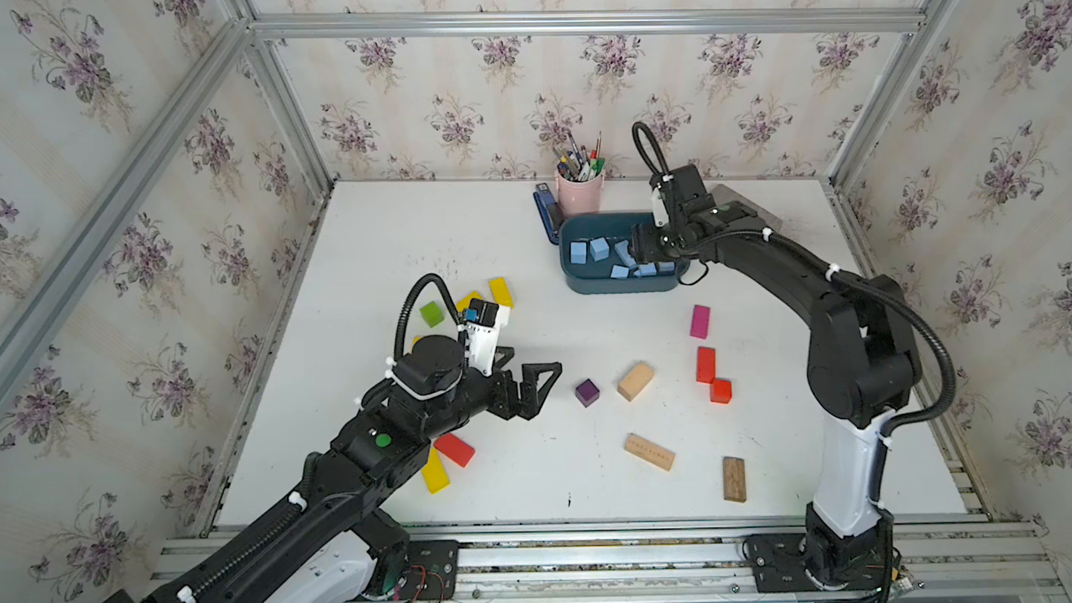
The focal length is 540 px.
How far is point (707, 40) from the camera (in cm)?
103.1
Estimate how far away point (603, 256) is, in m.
1.082
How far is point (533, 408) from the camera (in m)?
0.673
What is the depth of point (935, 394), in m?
0.963
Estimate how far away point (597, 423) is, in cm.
88.1
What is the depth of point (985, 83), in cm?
87.7
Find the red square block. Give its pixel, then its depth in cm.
(721, 390), 90.2 cm
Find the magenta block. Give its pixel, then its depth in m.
(700, 316), 1.002 m
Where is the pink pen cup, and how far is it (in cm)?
(573, 198), 113.2 cm
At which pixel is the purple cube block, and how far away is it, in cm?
(586, 391), 89.0 cm
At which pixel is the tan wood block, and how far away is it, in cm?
(642, 372), 91.9 cm
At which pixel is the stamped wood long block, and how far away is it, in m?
(637, 446), 0.844 m
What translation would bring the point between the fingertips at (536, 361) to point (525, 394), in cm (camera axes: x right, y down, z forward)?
-0.8, 1.8, -9.9
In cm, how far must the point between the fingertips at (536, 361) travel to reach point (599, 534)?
26.8
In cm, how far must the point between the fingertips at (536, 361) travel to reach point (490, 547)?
27.3
